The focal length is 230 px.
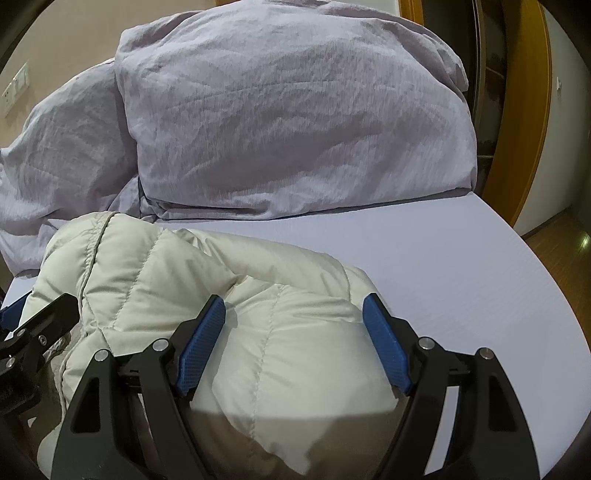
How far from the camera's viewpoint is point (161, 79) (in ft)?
0.558

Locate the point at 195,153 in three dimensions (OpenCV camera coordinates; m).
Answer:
(-0.113, -0.100, 0.228)

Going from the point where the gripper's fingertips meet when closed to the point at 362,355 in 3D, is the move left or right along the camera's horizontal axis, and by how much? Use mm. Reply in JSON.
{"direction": "right", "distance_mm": 32}

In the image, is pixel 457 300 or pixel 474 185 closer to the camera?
pixel 457 300

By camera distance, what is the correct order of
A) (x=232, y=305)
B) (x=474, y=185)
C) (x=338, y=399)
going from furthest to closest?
(x=474, y=185) → (x=232, y=305) → (x=338, y=399)

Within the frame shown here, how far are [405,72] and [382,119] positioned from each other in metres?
0.079

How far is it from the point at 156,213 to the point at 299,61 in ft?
0.933

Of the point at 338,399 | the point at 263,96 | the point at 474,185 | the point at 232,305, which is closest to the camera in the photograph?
the point at 338,399

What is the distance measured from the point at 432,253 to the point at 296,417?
214 mm

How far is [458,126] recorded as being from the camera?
9.30 inches

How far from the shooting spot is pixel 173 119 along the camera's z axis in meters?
0.203

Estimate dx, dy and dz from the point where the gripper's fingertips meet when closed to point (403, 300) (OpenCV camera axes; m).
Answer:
(0.097, 0.017, 0.049)

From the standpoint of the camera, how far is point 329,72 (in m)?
0.184

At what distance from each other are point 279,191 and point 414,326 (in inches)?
7.93

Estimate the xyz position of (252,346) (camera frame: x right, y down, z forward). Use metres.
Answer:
(-0.020, 0.053, 0.101)

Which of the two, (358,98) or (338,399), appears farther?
(358,98)

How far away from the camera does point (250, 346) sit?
101mm

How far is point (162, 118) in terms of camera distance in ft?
0.663

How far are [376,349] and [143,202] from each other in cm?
34.9

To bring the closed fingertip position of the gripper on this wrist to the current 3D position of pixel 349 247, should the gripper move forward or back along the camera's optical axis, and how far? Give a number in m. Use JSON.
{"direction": "forward", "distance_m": 0.103}

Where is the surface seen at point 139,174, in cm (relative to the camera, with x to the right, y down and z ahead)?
(-22.8, -9.7, 26.4)

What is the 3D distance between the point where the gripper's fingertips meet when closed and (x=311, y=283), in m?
0.016

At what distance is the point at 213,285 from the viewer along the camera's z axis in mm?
139

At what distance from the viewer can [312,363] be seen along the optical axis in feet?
0.292

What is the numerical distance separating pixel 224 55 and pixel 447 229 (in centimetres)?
32.8

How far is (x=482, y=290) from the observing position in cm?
16.5

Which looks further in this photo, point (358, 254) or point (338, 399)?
point (358, 254)
